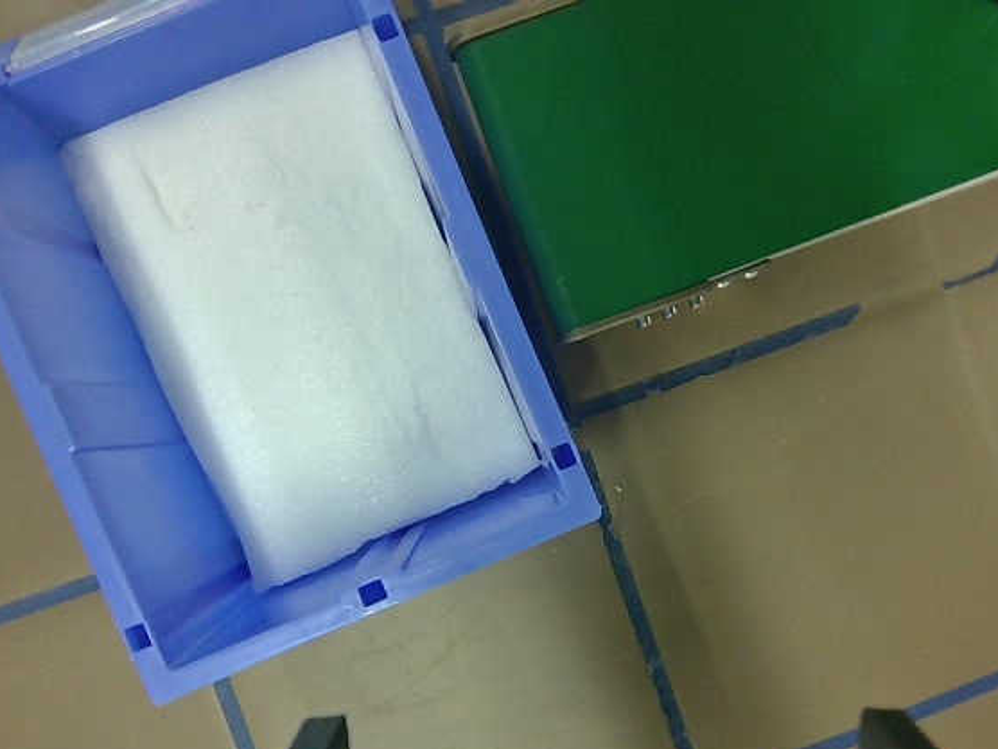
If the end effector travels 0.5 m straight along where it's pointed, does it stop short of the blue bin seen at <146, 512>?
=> No.
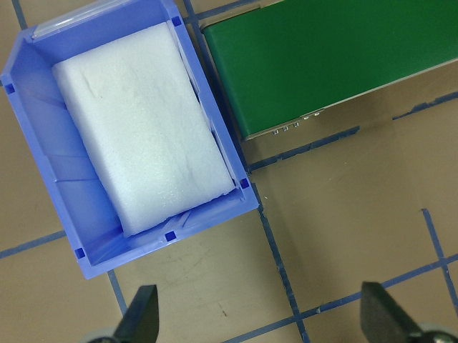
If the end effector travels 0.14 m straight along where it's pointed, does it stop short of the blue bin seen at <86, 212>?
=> Yes.
